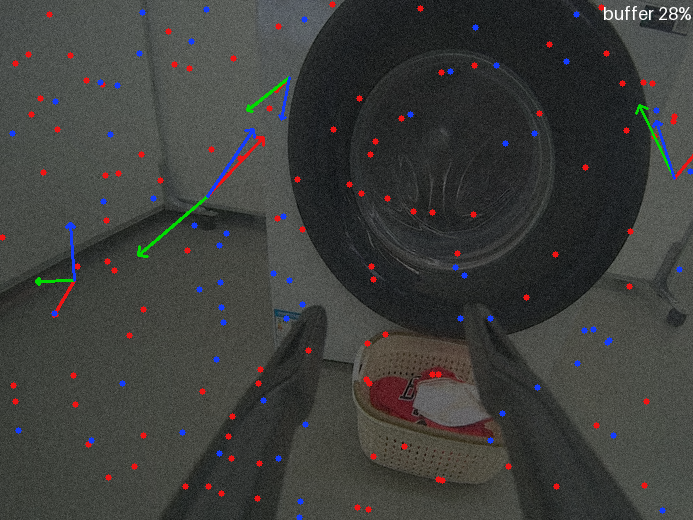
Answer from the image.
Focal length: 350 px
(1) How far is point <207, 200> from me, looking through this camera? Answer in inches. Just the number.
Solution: 51.1
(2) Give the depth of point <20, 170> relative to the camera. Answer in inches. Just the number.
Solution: 33.2
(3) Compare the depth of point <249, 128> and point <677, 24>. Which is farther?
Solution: point <249, 128>
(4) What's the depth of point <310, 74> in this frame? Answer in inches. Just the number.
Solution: 19.7
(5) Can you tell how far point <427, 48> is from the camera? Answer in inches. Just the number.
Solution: 18.7
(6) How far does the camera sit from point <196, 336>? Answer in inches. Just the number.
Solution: 32.0
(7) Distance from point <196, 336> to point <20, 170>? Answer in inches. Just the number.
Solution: 21.0
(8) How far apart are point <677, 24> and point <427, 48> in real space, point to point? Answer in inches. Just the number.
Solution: 12.2
